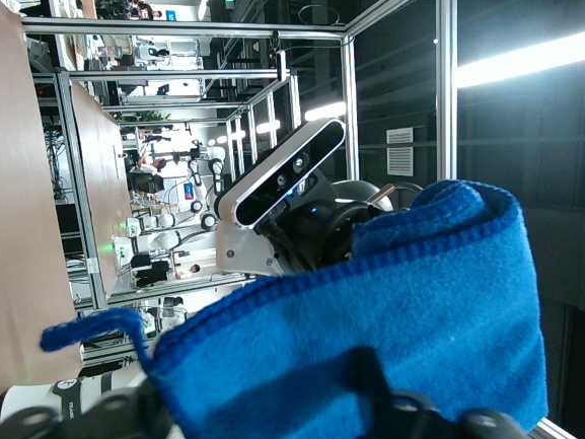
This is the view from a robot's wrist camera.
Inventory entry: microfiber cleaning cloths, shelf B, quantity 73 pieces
Operator: How far away from the viewer does pixel <74, 85> sit? Report lengths in centimeters. No need to be exact.
Robot: 190
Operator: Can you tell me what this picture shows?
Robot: A blue cloth is held up close to the camera in front of a robot arm with a camera on it, with metal frames and a busy workspace with more robot arms behind, all seen sideways.
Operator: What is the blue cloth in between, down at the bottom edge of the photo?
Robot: The dark gripper fingers
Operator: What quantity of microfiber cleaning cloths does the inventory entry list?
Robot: The entry lists 73 pieces.
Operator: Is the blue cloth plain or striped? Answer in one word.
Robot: Plain
Operator: What is the distance between the camera and the towel at <395, 316>? Report lengths in centimeters. No need to be exact.
Robot: 15
